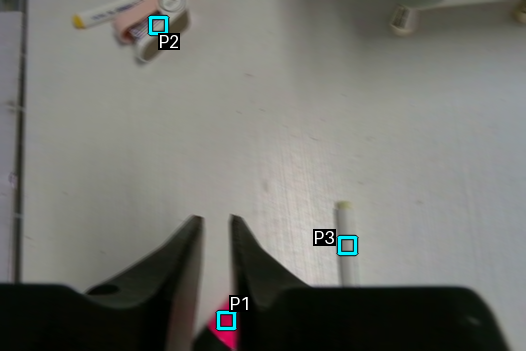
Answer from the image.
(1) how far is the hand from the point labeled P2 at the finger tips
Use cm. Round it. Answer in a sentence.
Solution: The Euclidean distance from the gripper fingertips to the point labeled P2 is 23 centimeters.
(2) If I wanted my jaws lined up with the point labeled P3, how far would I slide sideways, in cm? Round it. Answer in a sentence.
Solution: The lateral shift required before the jaws line up with the point labeled P3 is 10 centimeters to the right.
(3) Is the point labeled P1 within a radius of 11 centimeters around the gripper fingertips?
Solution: no
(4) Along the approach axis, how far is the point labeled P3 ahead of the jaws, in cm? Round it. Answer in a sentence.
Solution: The forward offset of the point labeled P3 from the gripper's fingertips along the gripper's pointing direction is 7 centimeters.
